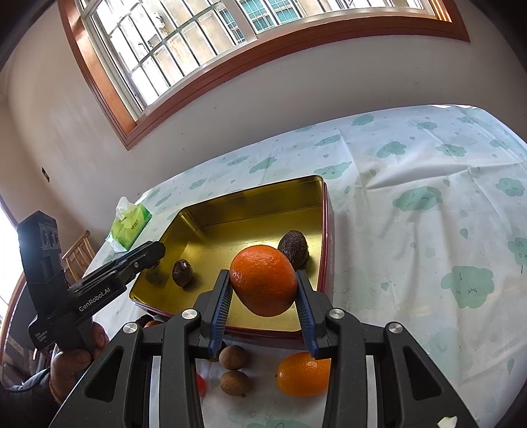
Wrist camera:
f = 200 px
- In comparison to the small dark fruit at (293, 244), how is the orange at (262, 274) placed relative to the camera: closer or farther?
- Closer
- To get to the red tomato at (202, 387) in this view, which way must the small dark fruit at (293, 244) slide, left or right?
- Left
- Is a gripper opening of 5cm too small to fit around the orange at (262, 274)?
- Nope
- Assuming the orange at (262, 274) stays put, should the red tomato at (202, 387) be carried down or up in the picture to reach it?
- Up
